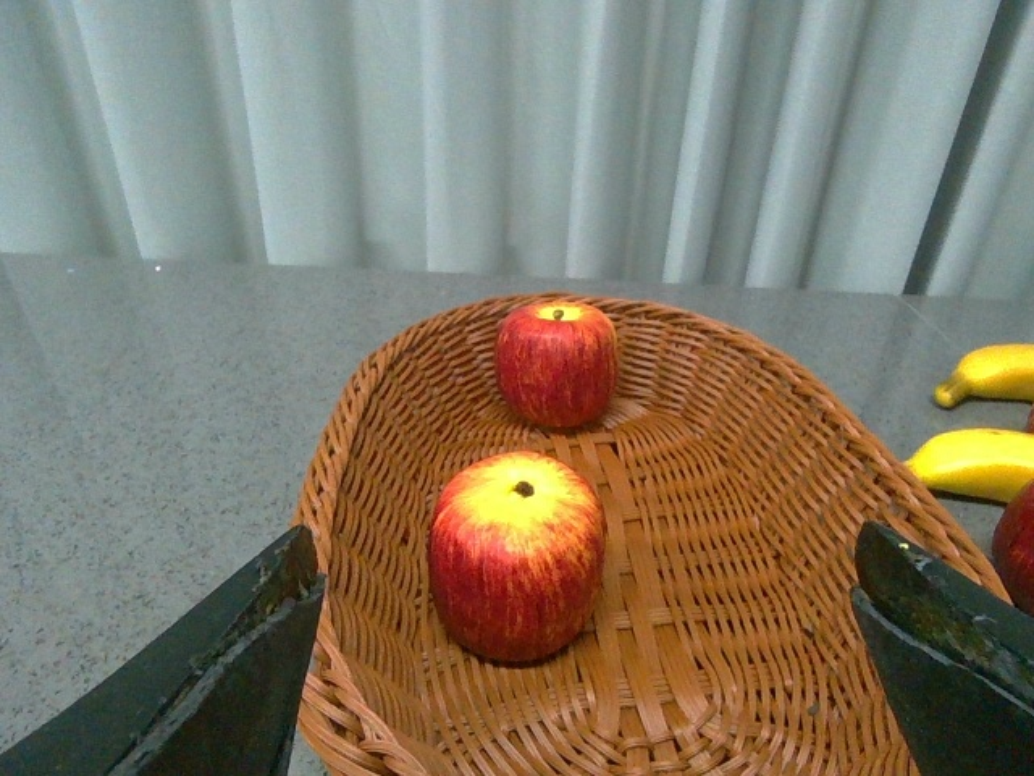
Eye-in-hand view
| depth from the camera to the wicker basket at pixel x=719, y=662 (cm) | 24.5 |
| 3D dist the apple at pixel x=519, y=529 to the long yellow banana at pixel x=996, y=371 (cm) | 40.5 |
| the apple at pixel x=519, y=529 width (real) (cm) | 6.3 |
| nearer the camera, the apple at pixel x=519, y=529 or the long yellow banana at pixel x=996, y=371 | apple |
